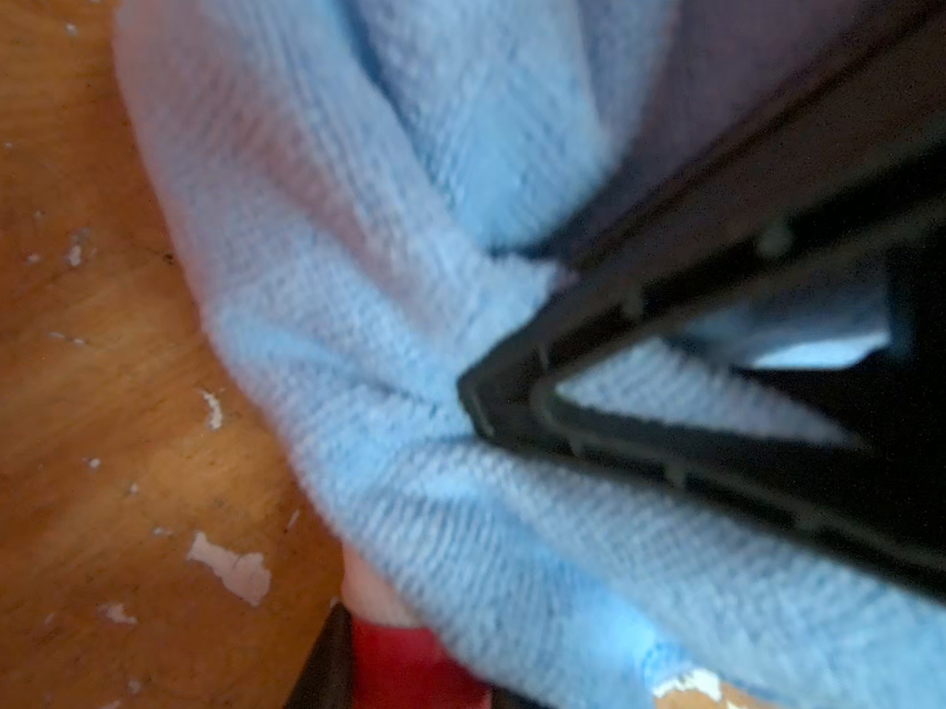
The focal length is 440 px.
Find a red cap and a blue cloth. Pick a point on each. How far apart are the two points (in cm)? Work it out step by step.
Red cap: at (422, 706), depth ~ 7.7 cm
Blue cloth: at (369, 138), depth ~ 5.9 cm
Difference in the image plane ~ 8.3 cm
Depth difference = 7.7 - 5.9 = 1.8 cm
Total distance = sqrt(difference in the image plane**2 + depth difference**2) = sqrt(8.3**2 + 1.8**2) = 8.5 cm
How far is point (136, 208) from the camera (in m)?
0.098
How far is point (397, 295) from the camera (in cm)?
6.6
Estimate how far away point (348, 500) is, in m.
0.076
